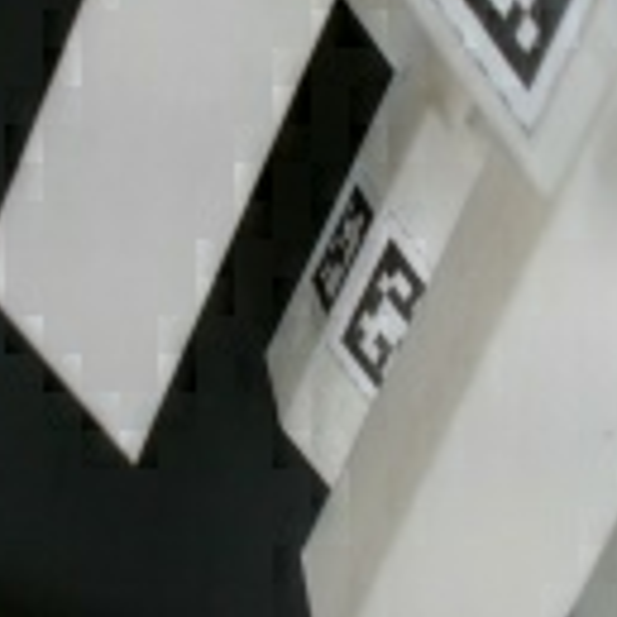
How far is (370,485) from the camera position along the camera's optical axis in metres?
0.15

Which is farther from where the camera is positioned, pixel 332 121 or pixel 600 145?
pixel 332 121

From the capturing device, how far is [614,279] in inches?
5.12

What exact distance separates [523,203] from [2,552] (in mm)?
171

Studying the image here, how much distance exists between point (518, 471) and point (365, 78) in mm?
104

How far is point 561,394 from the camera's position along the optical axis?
0.13m

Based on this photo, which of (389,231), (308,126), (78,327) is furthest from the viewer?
(308,126)

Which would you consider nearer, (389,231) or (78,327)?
(78,327)

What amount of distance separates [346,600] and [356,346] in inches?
2.77

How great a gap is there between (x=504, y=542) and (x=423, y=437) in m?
0.02

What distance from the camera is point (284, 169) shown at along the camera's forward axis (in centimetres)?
22.2

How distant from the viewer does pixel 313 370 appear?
0.665 ft

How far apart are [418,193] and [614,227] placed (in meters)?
0.07

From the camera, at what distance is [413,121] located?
0.663 ft

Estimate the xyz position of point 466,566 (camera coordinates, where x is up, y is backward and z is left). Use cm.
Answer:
(-2.5, -13.5, -2.7)

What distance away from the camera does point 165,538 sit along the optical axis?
0.772 ft

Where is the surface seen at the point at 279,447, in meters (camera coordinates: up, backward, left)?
(-0.024, -0.236, 0.009)

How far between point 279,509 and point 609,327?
127 mm

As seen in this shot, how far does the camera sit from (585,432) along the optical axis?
134mm

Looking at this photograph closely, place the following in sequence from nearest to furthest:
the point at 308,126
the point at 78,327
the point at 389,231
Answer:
the point at 78,327, the point at 389,231, the point at 308,126

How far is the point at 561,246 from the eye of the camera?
0.13 meters

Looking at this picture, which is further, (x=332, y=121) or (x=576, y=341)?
(x=332, y=121)

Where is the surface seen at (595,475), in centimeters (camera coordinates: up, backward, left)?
(-1.6, -13.6, -4.9)
